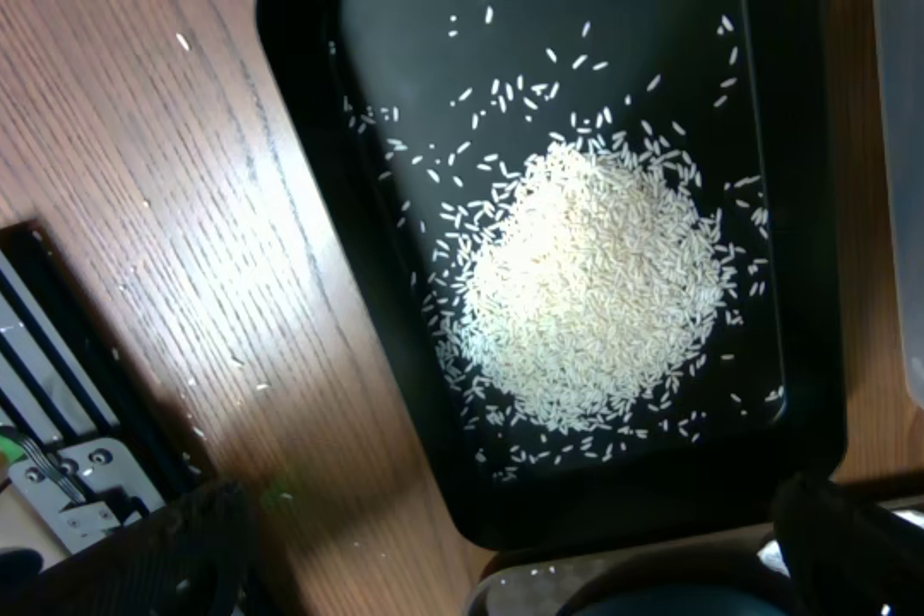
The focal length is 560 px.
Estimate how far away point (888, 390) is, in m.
0.284
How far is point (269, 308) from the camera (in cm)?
27.4
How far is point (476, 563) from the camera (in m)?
0.340
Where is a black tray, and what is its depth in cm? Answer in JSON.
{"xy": [358, 52], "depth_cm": 22.5}
